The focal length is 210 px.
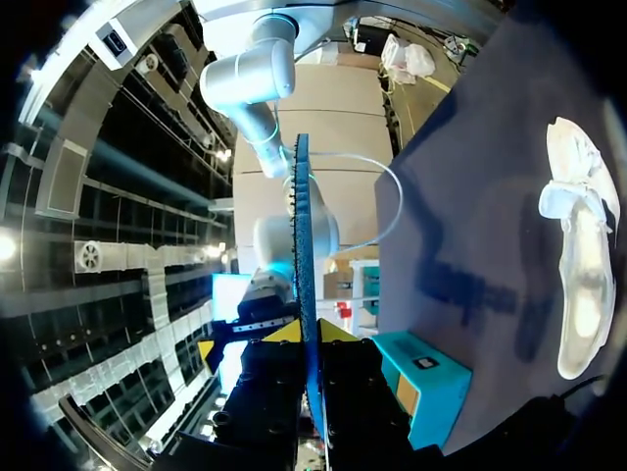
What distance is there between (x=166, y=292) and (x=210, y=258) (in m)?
2.276

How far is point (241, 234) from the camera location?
7.117 feet

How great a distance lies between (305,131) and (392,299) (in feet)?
6.641

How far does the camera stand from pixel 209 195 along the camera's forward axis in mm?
6090

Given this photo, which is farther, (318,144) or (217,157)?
(217,157)

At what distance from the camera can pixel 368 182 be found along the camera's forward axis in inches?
85.04

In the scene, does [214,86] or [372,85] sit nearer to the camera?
[214,86]

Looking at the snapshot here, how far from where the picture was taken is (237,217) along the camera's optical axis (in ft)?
7.035

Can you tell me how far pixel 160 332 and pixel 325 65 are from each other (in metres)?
6.032

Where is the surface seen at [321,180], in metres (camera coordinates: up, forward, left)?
(0.637, 2.123, -0.108)

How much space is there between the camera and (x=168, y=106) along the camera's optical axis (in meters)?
3.258

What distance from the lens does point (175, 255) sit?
4.575 m

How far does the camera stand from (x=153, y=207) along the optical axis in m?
3.953

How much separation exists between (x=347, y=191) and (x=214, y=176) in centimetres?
566.4

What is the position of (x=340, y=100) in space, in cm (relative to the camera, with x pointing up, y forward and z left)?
(173.2, 213.2, -35.8)

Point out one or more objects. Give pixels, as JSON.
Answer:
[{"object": "insole", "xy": [302, 266]}, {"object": "shoe", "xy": [579, 266]}]

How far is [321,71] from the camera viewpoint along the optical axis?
2.098 metres
